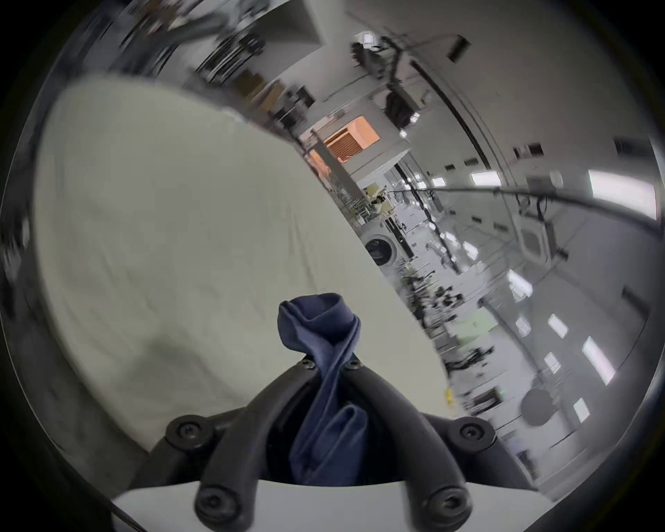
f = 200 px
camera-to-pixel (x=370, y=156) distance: 6.14 m
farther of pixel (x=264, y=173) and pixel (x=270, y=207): Pixel (x=264, y=173)
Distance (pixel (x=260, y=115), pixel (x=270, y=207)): 4.96 m
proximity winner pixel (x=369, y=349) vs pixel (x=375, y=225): Pixel (x=369, y=349)
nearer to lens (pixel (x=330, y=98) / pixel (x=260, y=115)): Pixel (x=260, y=115)
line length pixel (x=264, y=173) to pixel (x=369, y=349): 0.55 m
